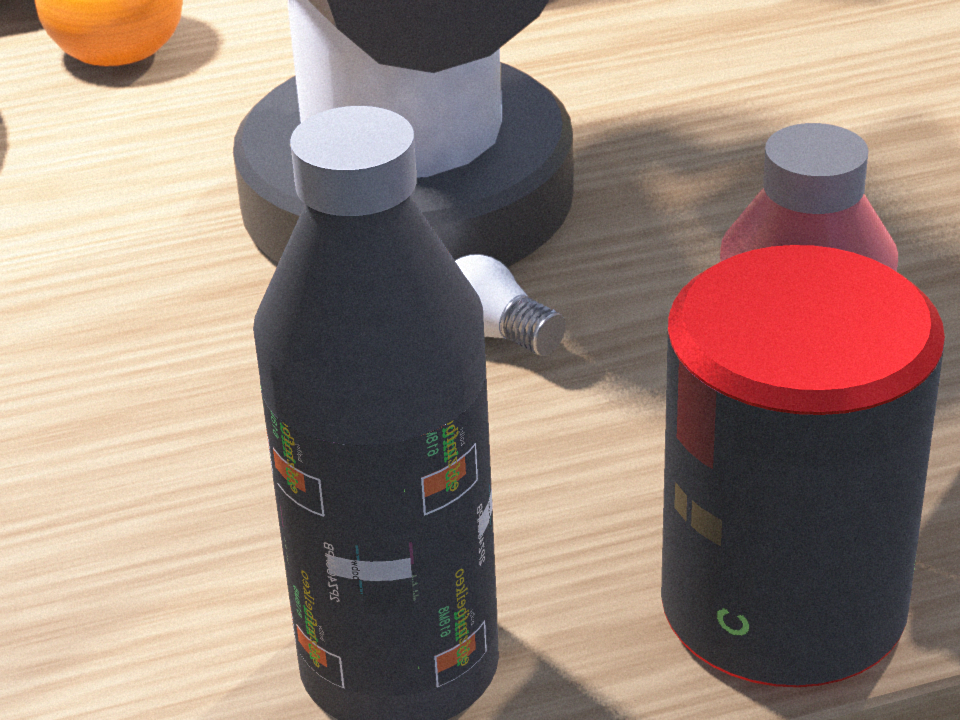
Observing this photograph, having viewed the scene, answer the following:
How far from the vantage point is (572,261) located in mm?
745

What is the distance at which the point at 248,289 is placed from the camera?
738 millimetres

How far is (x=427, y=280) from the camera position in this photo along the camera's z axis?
48.7 centimetres

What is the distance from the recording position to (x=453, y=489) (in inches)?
20.29

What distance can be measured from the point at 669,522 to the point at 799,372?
0.248 feet

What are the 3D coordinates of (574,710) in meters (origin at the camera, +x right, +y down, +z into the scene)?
(0.027, 0.101, 0.565)

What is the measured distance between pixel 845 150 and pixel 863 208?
0.062ft

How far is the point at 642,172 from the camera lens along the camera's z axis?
79.3 centimetres

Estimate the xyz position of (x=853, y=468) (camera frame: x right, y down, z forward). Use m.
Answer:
(0.098, 0.028, 0.514)

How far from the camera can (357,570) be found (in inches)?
20.59

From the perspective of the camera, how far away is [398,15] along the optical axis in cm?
66.6

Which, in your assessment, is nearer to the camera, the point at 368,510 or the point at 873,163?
the point at 368,510

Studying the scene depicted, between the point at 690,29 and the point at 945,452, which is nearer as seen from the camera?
the point at 945,452

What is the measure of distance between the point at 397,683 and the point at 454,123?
0.25 m

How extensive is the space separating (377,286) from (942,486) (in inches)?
9.51

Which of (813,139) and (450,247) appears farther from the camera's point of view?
(450,247)

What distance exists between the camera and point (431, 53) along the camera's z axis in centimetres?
68.1
